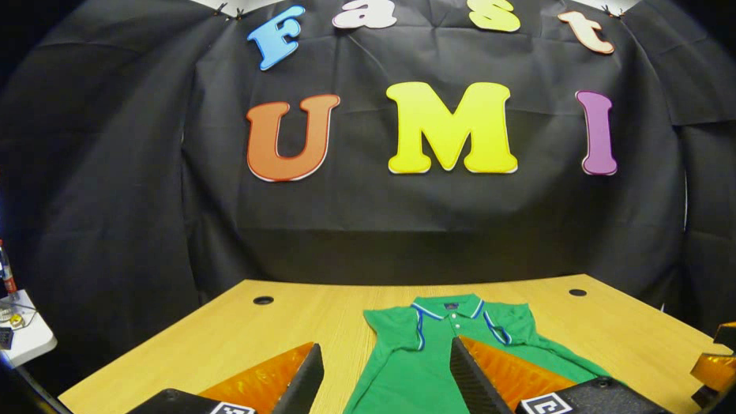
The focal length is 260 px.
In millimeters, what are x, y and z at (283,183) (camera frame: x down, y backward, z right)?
(-80, -717, -251)

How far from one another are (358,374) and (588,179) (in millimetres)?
787

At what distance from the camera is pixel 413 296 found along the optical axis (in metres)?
0.605

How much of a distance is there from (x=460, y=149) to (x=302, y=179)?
44.5cm

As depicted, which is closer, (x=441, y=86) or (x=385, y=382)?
(x=385, y=382)

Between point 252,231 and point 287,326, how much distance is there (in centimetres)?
38.0

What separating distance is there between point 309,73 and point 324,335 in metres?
0.837

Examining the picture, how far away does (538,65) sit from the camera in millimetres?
529

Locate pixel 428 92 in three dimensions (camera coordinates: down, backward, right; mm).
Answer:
(-369, -630, 161)

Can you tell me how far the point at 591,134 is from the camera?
0.477m

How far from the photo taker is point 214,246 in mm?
750

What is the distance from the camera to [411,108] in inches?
25.30

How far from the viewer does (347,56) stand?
2.273 feet

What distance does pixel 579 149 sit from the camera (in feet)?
1.686

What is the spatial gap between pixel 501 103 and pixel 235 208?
0.865 m

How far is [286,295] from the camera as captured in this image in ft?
2.049

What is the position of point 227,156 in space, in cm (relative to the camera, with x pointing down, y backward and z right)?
(-19.8, -73.6, -46.8)

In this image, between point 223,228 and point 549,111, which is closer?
point 549,111

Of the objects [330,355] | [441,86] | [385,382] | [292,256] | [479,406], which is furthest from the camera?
[292,256]

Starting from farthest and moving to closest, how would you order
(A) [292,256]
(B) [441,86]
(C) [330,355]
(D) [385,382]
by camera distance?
(A) [292,256] → (B) [441,86] → (C) [330,355] → (D) [385,382]

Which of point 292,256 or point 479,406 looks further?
point 292,256

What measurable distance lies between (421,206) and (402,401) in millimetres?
506

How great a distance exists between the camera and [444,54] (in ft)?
2.004
